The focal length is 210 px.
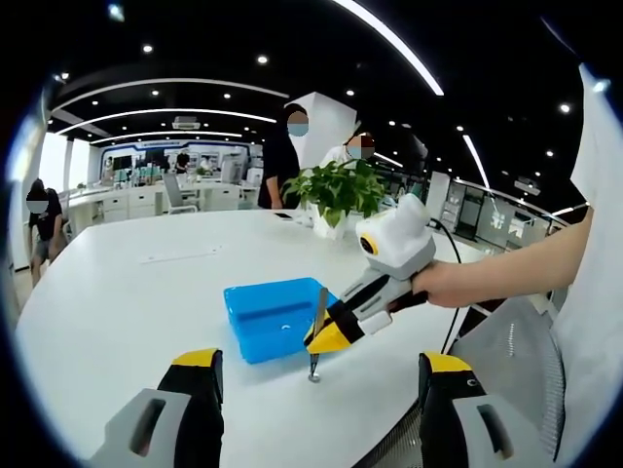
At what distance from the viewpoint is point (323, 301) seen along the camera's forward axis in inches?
8.72

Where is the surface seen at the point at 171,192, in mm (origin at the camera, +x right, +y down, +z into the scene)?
(-1473, -600, 1537)

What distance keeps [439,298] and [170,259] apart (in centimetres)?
59.1

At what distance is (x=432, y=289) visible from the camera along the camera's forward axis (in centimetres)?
19.7

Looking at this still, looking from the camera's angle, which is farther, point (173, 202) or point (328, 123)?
point (328, 123)

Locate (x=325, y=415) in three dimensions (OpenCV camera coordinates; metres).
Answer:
(0.003, 0.185, 0.182)

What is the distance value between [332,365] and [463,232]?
585.9cm

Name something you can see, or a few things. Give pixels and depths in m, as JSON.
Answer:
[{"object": "tweezers", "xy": [321, 304], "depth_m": 0.222}]

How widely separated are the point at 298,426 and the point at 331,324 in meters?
0.13

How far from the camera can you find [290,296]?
366 millimetres

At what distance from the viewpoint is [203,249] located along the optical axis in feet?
1.78

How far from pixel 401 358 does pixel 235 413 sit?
0.26 metres

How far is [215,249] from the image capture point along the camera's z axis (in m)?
0.56

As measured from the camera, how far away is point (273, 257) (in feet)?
1.88

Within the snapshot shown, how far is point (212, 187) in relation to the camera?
92.64 inches

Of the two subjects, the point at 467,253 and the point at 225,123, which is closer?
the point at 467,253

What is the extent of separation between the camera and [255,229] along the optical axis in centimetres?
80.3

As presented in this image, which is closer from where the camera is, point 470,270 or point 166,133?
point 470,270
